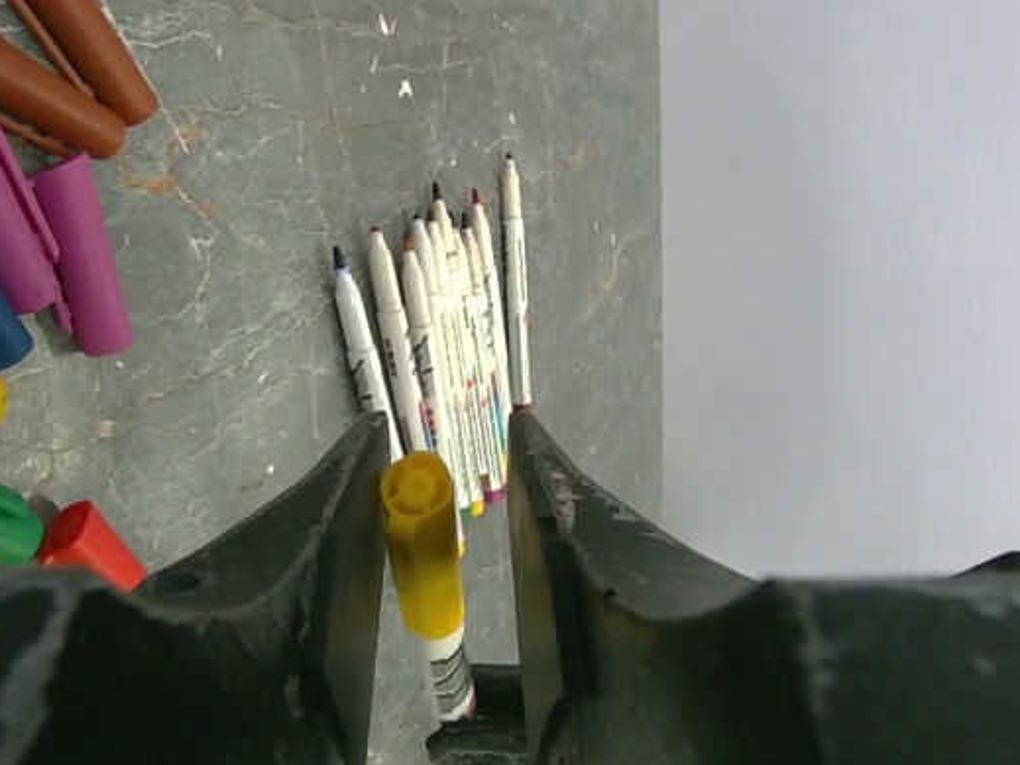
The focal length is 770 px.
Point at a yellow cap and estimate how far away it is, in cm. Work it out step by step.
Pixel: (417, 490)
Opposite edges: (388, 549), (457, 542)
Apparent size = sqrt((457 - 388)^2 + (549 - 542)^2) = 69 px
True size: about 1.2 cm
Distance = focal length * true size / apparent size = 770 * 1.2 / 69 = 13.4 cm
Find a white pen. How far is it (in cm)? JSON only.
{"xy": [360, 349], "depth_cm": 25.4}
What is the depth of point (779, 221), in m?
0.73
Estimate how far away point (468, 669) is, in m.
0.16
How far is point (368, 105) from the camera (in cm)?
27.0
